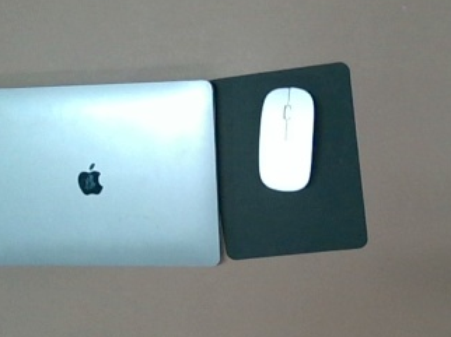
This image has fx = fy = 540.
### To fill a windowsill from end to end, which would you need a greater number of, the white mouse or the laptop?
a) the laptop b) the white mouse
b

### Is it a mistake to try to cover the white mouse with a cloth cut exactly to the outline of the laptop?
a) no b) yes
a

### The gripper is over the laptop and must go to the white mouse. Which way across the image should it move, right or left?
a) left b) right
b

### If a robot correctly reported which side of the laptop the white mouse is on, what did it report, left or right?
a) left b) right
b

